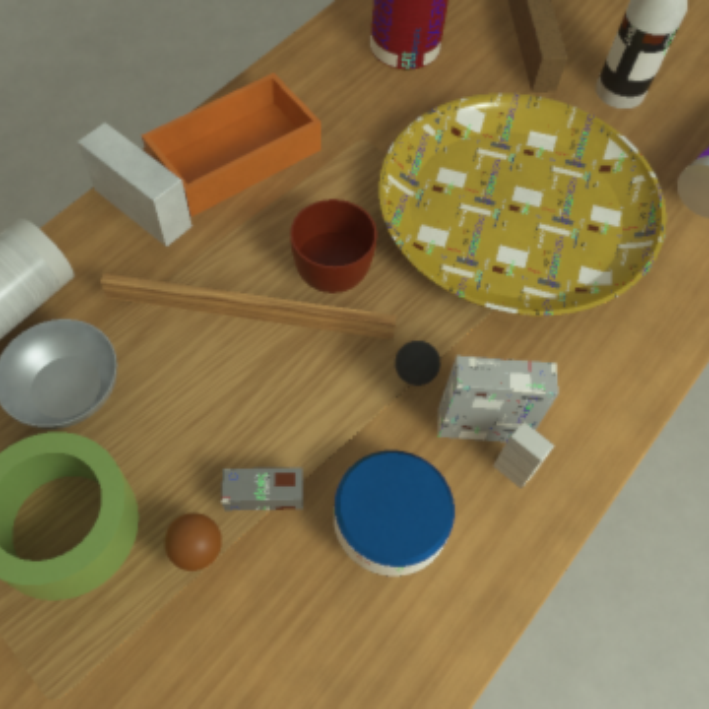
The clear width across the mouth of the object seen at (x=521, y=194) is 0.246 m.
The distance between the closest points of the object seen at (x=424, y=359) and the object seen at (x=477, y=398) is 0.017 m.
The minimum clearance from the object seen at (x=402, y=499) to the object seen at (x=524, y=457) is 0.048 m.
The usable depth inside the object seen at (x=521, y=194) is 0.021 m.
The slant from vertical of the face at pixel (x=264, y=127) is 90°.
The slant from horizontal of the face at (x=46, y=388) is 0°.
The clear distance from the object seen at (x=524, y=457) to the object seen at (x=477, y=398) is 0.009 m.
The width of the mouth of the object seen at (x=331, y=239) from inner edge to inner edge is 0.068 m.
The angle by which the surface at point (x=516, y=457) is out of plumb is 0°.
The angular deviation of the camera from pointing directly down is 29°.
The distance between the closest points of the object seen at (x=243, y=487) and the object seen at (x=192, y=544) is 0.014 m.
